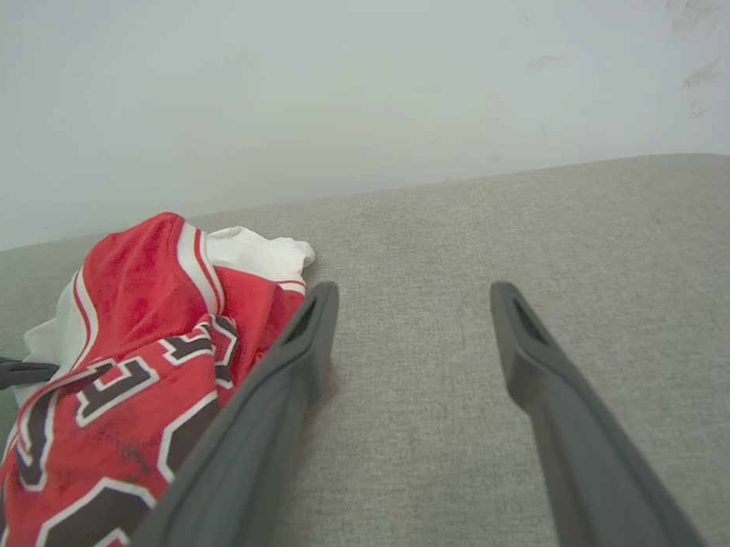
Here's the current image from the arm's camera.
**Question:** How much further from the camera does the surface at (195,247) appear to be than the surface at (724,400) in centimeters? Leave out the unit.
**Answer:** 9.8

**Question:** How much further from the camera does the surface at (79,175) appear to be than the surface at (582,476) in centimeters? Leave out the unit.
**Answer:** 62.7

